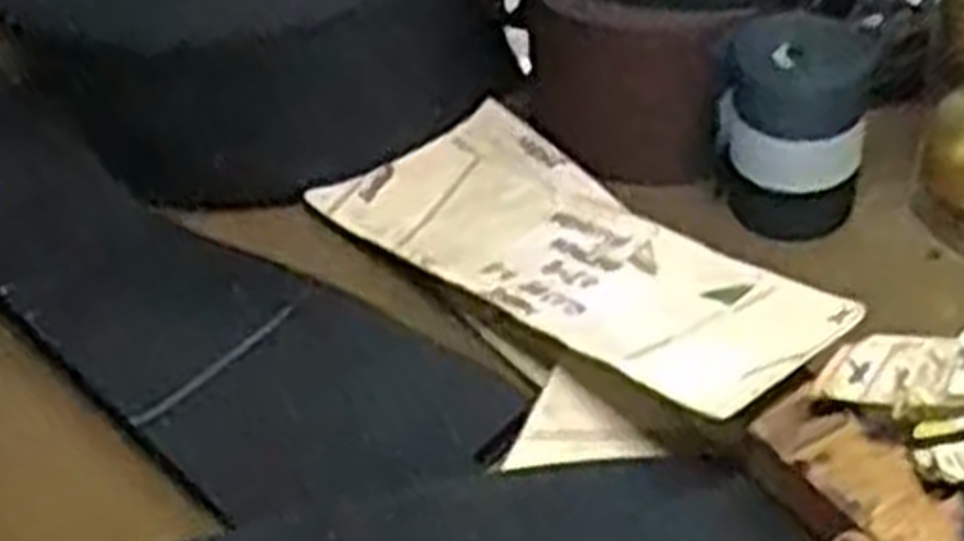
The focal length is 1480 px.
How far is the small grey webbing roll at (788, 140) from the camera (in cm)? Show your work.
Edges: (808, 11), (776, 240)
Physical size ~ 10.1 cm
Apparent size = sqrt((808 - 776)**2 + (240 - 11)**2) = 231 px
Depth = focal length * physical size / apparent size = 1480 * 10.1 / 231 = 64.7 cm
